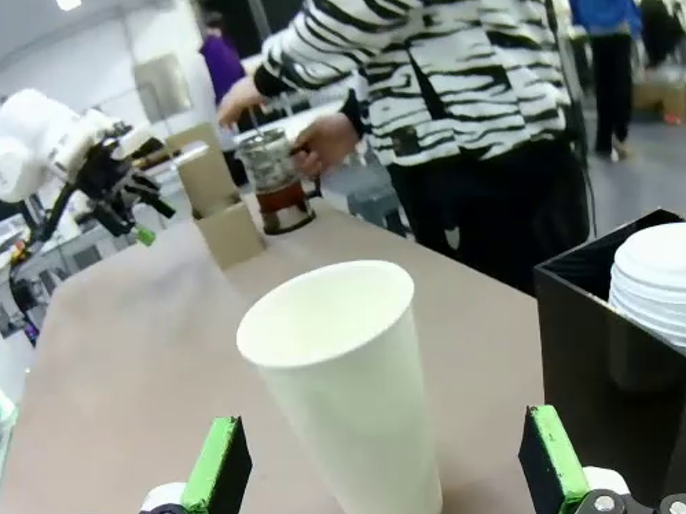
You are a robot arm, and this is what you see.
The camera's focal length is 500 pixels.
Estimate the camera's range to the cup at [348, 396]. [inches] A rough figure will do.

8

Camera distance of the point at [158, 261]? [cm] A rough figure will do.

94

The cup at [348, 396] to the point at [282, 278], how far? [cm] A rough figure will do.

50

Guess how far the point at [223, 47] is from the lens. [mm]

4214

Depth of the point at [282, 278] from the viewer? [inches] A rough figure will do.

27

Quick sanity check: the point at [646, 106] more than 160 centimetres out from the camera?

yes

